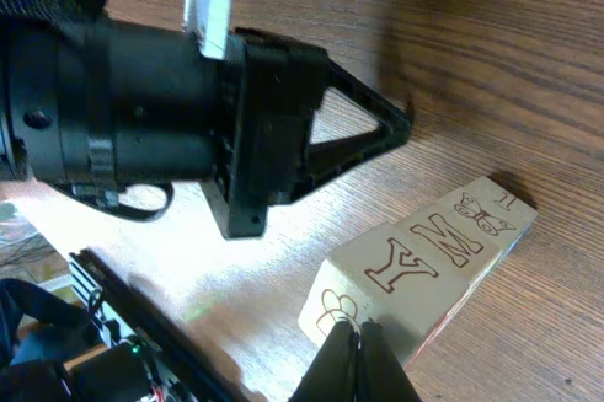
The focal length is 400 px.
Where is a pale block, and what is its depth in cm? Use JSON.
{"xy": [385, 283], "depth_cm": 10.2}
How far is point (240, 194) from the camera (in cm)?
13.3
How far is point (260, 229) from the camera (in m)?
0.14
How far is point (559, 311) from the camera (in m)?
0.19
